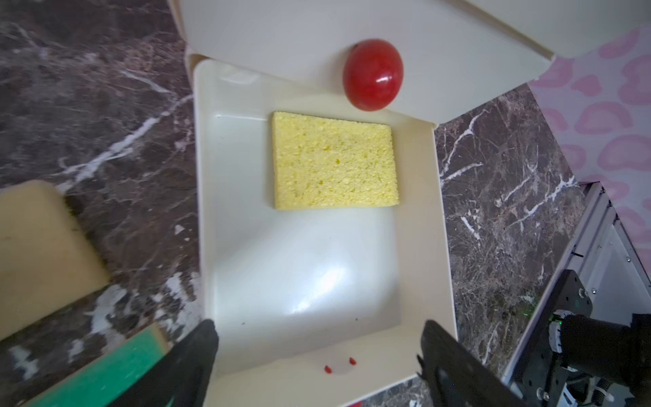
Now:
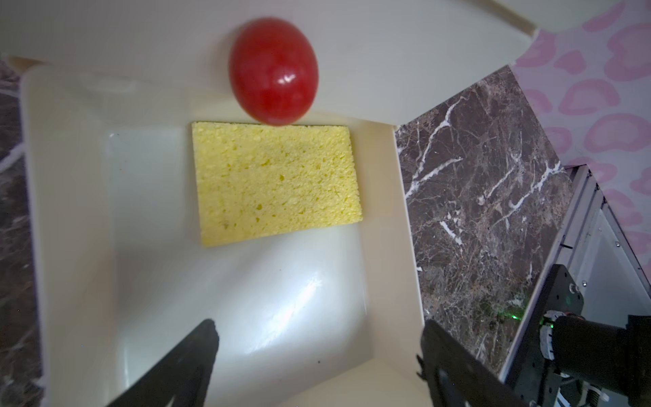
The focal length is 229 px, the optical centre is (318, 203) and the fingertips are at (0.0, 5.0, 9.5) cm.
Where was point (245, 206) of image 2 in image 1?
[311, 181]
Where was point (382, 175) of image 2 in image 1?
[420, 167]
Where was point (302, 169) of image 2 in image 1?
[354, 156]
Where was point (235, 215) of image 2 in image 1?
[303, 187]
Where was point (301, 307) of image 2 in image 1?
[345, 271]
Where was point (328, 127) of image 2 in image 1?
[374, 125]
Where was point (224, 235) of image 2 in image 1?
[295, 201]
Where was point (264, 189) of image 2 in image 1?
[325, 169]
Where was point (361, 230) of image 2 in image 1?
[396, 213]
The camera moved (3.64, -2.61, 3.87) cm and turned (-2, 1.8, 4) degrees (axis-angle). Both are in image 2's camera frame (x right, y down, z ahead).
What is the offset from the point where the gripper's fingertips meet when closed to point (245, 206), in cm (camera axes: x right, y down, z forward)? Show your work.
Match in image 1: (311, 181)
Lens distortion: small
Without the rotation = (311, 181) rotated by (2, -1.8, -4) degrees = (302, 174)
Parallax in x = 302 - 245 = 57 px
Pixels from centre = 302 - 318 = -16 px
Depth = (focal length * move right - pixels from centre * move ahead) / parallax = (229 * 3.64 - (-16) * 3.87) / 57 = (833.56 - (-61.92)) / 57 = 895.48 / 57 = 15.7 cm
Right of the camera = (x - centre x) * depth / focal length = (245 - 318) * 15.7 / 229 = -5.0 cm
Down from the camera = (y - centre y) * depth / focal length = (206 - 203) * 15.7 / 229 = 0.2 cm
Offset = (right, down, depth) - fingertips = (-5.0, 0.2, 15.7) - (0.0, 5.0, 9.5) = (-5.0, -4.8, 6.2) cm
Between the fingers? no
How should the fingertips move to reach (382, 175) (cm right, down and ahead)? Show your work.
Match in image 1: (420, 167)
Lens distortion: small
Without the rotation = (420, 167) rotated by (2, -1.8, -4) degrees = (409, 153)
Parallax in x = 409 - 382 = 27 px
Pixels from centre = 409 - 318 = 91 px
Depth = (focal length * move right - pixels from centre * move ahead) / parallax = (229 * 3.64 - 91 * 3.87) / 27 = (833.56 - 352.17) / 27 = 481.39 / 27 = 17.8 cm
Right of the camera: about 5.1 cm
Down from the camera: about -2.0 cm
Offset = (right, down, depth) - fingertips = (5.1, -2.0, 17.8) - (0.0, 5.0, 9.5) = (5.1, -7.0, 8.3) cm
Between the fingers? no
